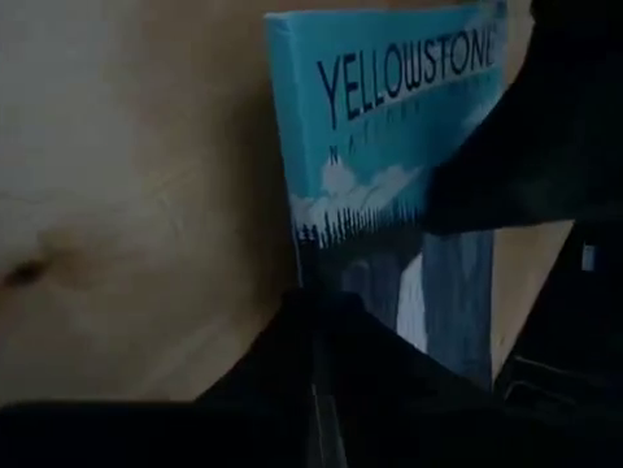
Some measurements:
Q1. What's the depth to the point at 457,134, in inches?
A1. It's about 5.4 inches away.

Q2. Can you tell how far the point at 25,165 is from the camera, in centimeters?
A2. Roughly 6.9 centimeters from the viewpoint.

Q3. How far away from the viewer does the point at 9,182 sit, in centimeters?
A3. The depth is 6.8 centimeters.

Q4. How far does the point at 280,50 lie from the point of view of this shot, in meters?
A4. I'd say 0.077 meters.

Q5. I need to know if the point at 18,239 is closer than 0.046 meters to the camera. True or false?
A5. false

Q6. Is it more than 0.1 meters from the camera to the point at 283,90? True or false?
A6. false

